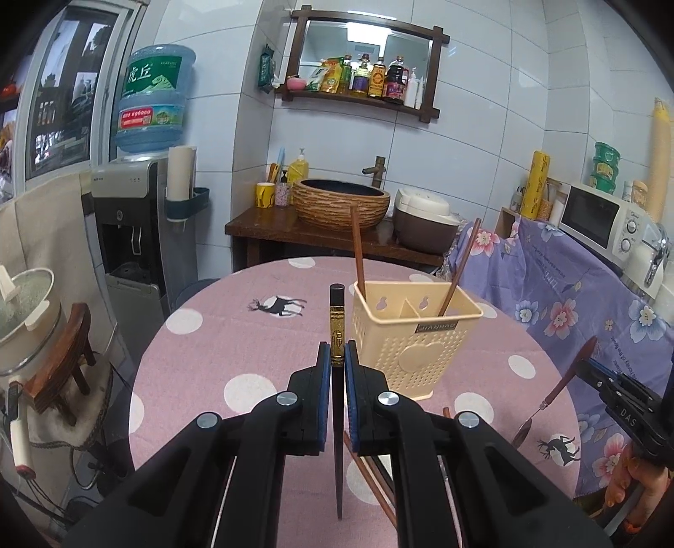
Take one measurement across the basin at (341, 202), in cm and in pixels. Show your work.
Actual size ≈ 34.4 cm
Opposite edges: (292, 198), (385, 213)
Apparent size = √((385 - 292)² + (213 - 198)²) = 94 px
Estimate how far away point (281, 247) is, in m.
0.991
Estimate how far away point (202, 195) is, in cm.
74.9
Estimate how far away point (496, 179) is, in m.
1.122
